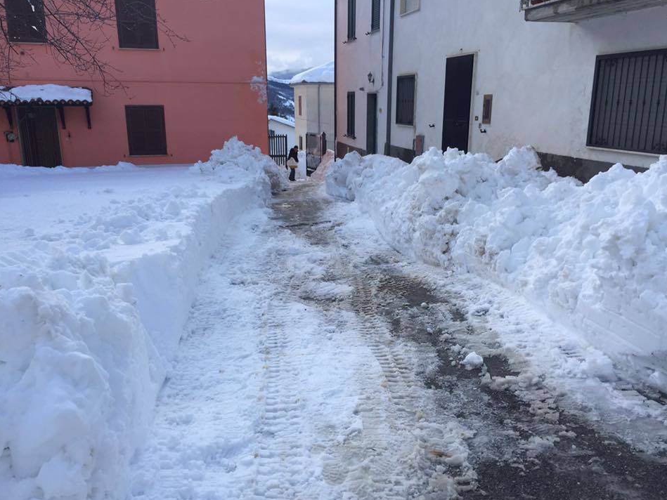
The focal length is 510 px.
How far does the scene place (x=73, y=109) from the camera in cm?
1472

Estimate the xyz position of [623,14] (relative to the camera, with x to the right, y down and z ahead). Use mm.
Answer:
(3808, -3101, 6738)

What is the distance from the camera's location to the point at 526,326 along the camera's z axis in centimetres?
466

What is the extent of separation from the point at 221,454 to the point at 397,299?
3005 mm

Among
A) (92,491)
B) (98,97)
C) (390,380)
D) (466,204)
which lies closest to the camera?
(92,491)

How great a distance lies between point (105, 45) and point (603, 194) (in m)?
14.1

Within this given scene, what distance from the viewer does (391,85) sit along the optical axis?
49.3 feet

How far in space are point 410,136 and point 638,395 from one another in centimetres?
1107

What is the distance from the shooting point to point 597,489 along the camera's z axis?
281 centimetres

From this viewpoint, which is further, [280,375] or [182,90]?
[182,90]

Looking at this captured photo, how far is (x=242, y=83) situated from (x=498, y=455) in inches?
571

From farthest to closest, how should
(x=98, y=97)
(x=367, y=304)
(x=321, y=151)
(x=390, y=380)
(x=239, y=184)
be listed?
1. (x=321, y=151)
2. (x=98, y=97)
3. (x=239, y=184)
4. (x=367, y=304)
5. (x=390, y=380)

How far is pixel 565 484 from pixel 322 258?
193 inches

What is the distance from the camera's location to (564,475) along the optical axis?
9.58 feet

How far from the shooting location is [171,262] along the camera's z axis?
514 centimetres

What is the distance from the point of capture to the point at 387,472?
2980 millimetres

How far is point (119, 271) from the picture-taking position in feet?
13.5

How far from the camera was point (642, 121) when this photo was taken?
6.65 meters

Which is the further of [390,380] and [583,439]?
[390,380]

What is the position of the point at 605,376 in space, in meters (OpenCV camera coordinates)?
(2.03, 0.95, 3.82)

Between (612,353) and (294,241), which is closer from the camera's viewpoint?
(612,353)

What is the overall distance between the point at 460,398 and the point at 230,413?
1.64 metres

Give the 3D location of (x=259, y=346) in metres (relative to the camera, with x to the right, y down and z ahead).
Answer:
(-0.65, 0.85, 4.52)
